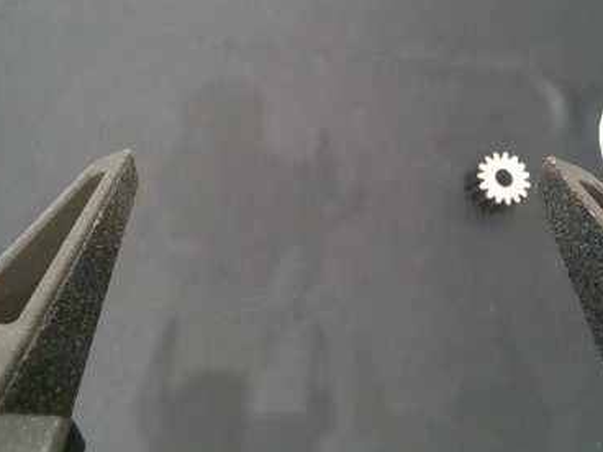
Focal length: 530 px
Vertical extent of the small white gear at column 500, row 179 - 2.7 centimeters
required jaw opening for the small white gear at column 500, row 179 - 4.6 centimeters
